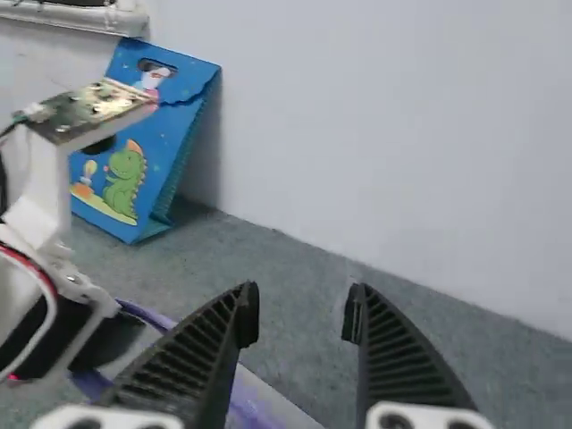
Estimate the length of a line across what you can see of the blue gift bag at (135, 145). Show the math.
Actual span ~ 25.5 cm
Opposite edges: (108, 231), (166, 49)
Span in the image = sqrt((166 - 108)**2 + (231 - 49)**2) = 191 px
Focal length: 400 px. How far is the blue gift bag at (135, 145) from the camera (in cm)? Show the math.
Distance = focal length * actual span / span in the image = 400 * 25.5 / 191 = 53.4 cm
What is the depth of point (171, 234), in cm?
56.3
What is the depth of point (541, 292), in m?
0.435
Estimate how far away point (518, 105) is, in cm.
37.2
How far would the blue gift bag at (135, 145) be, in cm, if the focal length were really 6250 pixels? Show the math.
Distance = focal length * actual span / span in the image = 6250 * 25.5 / 191 = 834.4 cm
